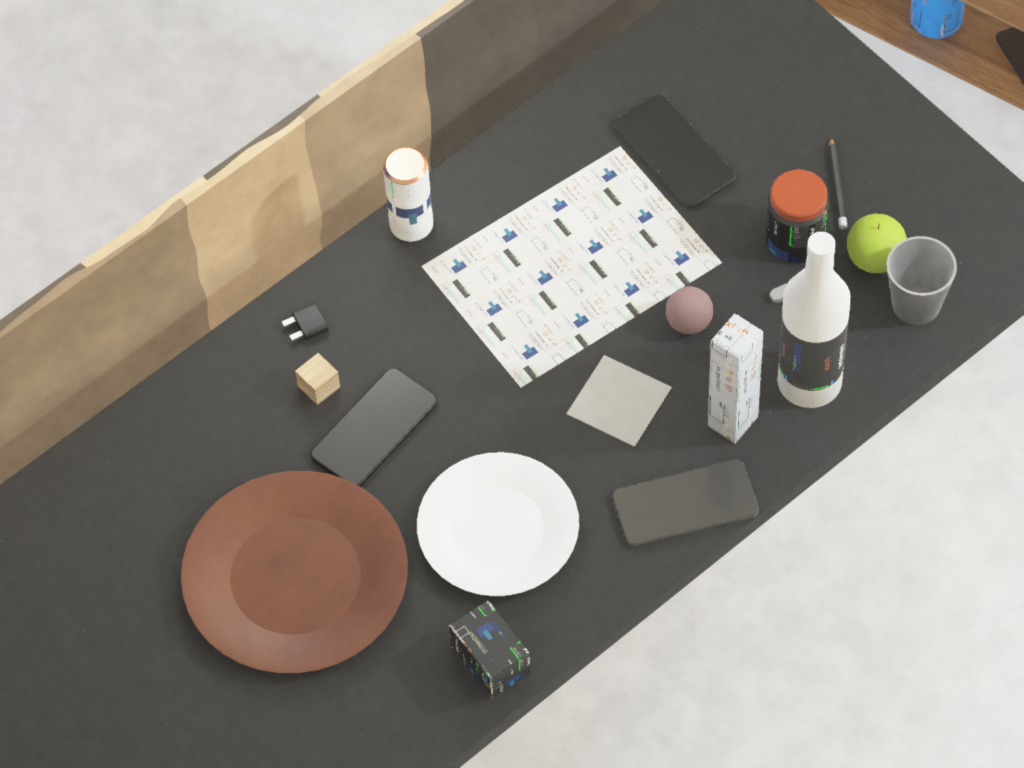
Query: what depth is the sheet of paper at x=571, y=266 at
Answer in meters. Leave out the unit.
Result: 4.15
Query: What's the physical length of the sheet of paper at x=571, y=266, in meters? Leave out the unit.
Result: 0.29
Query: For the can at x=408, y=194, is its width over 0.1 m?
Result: No
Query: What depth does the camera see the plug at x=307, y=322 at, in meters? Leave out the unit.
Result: 4.10
